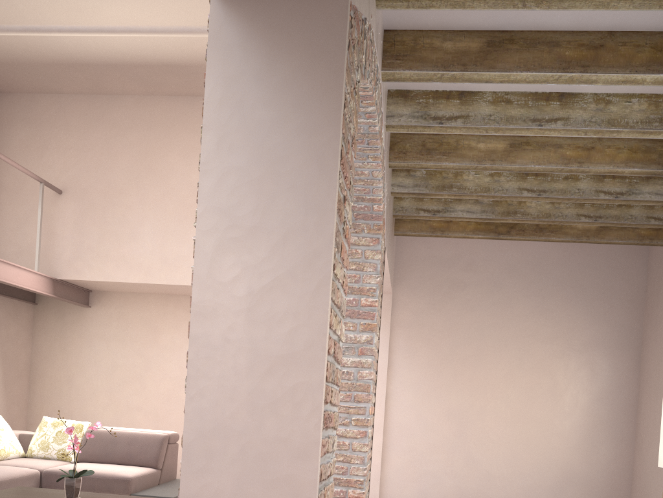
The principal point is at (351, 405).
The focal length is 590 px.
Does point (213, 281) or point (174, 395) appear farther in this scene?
point (174, 395)

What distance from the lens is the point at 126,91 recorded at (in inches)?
248

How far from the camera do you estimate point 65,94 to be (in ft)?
21.1

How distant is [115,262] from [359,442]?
4.09m

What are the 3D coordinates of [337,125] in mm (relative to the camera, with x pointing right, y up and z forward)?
(-39, 758, 1589)

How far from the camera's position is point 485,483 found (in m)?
6.03

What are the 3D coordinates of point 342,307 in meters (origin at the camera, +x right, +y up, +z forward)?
(-0.03, 0.32, 1.92)

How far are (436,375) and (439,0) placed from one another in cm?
403

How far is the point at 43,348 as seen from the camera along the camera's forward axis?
283 inches

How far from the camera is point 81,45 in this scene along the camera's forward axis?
18.0 feet

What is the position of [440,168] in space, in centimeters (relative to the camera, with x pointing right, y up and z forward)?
(59, 158, 390)

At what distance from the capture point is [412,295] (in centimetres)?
609

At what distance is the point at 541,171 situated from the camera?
3.84 meters

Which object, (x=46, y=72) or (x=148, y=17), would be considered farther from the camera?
(x=46, y=72)

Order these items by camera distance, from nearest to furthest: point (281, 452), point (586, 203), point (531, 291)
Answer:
point (281, 452) < point (586, 203) < point (531, 291)

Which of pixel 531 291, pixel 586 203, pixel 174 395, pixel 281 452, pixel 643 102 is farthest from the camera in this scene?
pixel 174 395

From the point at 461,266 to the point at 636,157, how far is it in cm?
243

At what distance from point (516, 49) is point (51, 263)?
5522mm

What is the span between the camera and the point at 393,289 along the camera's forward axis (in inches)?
240

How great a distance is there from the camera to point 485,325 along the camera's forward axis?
6.02 m

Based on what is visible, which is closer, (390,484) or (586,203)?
(586,203)

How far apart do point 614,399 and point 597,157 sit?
286cm

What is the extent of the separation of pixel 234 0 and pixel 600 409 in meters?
5.28
